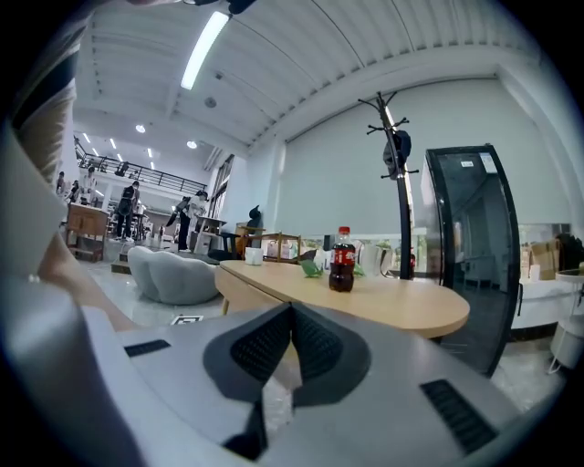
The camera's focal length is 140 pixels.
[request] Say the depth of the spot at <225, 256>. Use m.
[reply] 1.65 metres
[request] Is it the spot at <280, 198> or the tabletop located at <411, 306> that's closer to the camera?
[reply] the tabletop located at <411, 306>
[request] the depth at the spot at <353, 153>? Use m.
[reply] 1.41 metres
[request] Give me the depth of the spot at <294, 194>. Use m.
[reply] 2.00 metres
